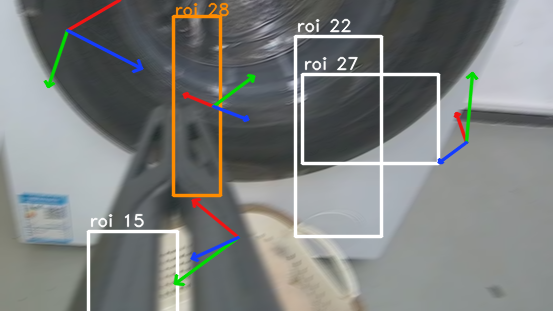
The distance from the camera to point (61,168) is 52.0 cm.
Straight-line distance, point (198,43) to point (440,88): 29.2 cm.
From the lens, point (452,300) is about 79.3 cm away.
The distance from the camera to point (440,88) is 49.6 cm.
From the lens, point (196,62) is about 49.9 cm away.
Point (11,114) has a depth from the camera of 45.0 cm.
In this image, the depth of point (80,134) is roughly 49.1 cm.
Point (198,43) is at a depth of 48.8 cm.
